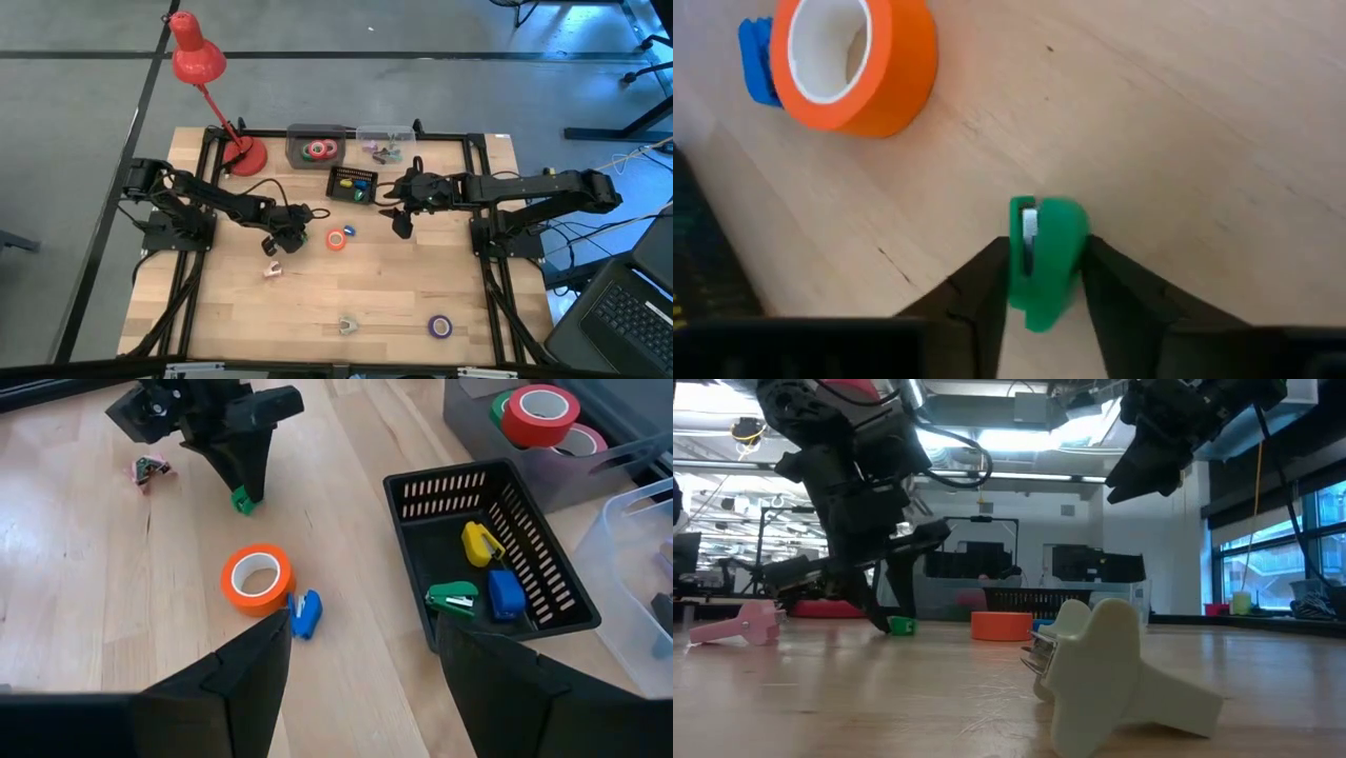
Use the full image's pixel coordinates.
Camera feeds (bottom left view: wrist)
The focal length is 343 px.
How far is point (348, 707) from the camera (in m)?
0.253
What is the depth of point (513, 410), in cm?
31.8
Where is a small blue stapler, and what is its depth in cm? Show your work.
Location: (305, 613)
Edge pixels: (302, 594), (309, 638)
Size in pixels = √((309 - 302)² + (638 - 594)²) = 45 px
Real size ≈ 3.6 cm
Distance = focal length × real size / size in pixels = 343 × 3.6 / 45 = 27.4 cm
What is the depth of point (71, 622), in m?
0.309
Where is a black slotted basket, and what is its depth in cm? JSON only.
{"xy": [546, 573], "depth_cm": 25.4}
